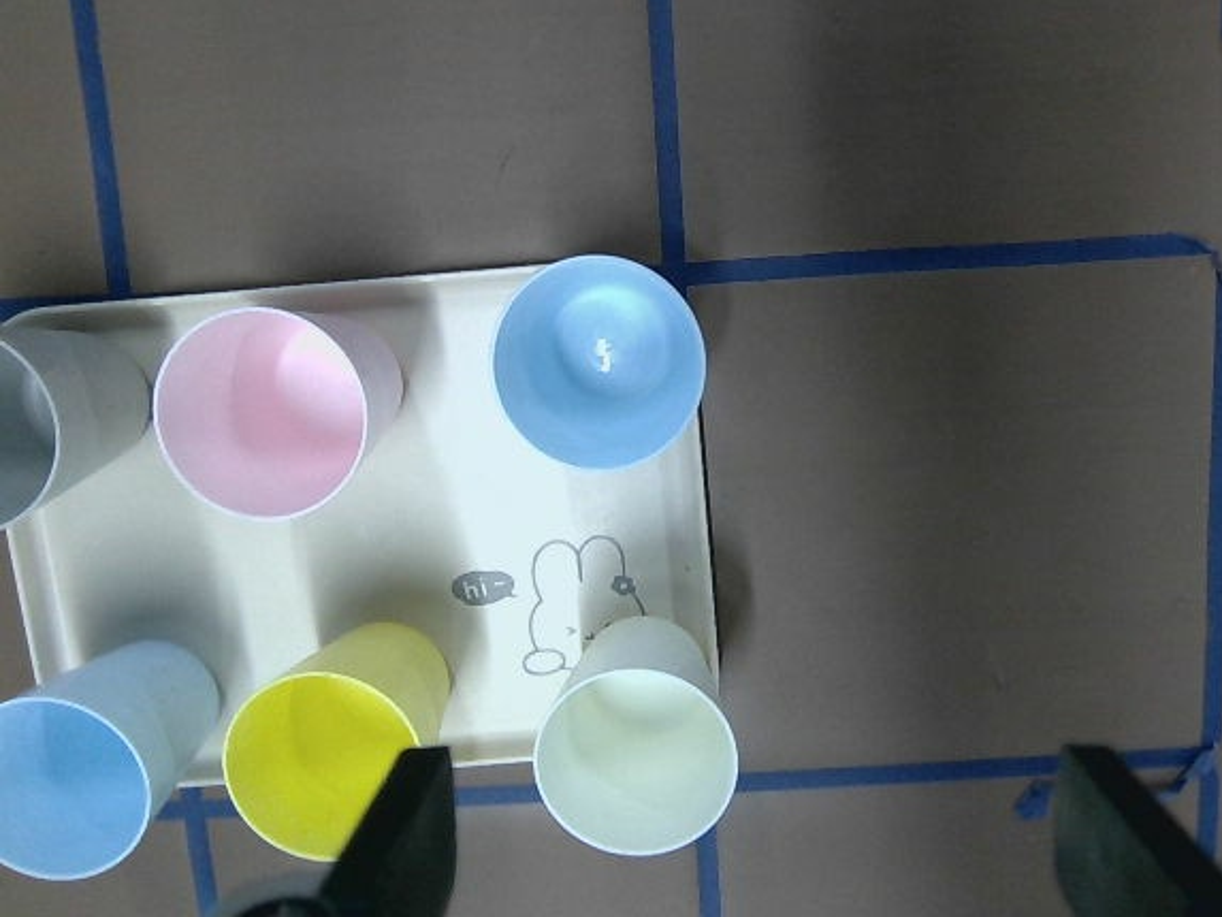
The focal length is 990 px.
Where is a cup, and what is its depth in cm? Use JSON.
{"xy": [636, 758], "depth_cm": 43.1}
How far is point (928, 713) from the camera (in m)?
0.460
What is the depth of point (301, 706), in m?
0.417
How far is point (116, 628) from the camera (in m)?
0.447
